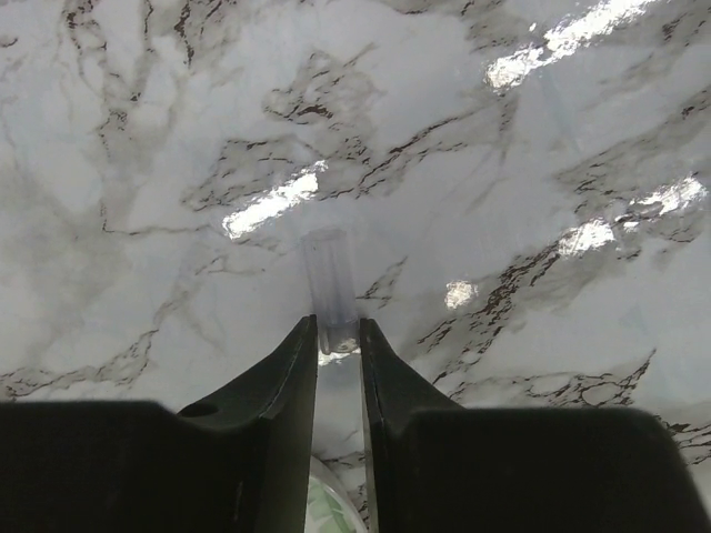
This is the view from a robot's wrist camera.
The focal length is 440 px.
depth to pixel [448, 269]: 142 millimeters.
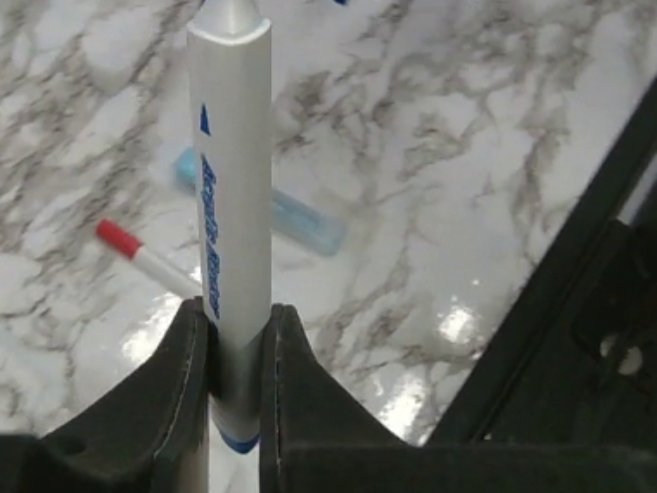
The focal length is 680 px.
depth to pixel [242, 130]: 105 millimeters.
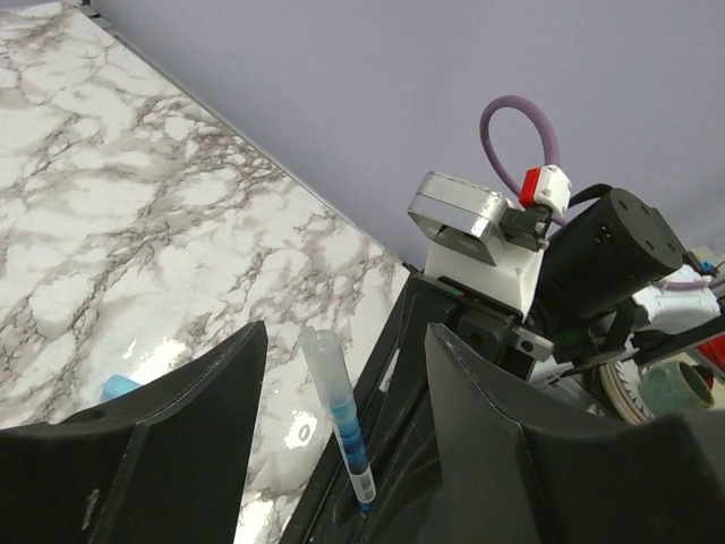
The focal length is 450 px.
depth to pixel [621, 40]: 542 millimeters.
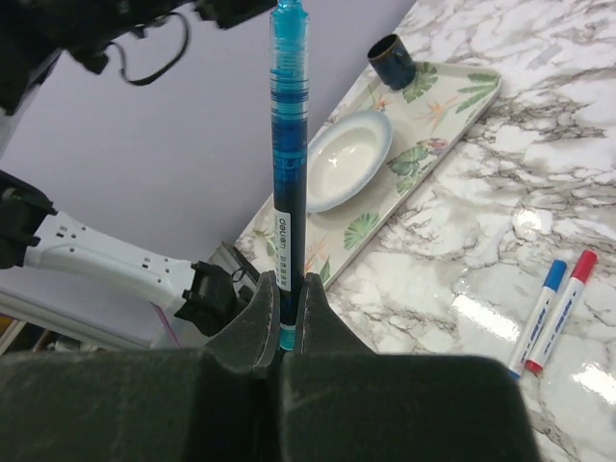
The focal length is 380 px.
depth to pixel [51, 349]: 2049 millimeters.
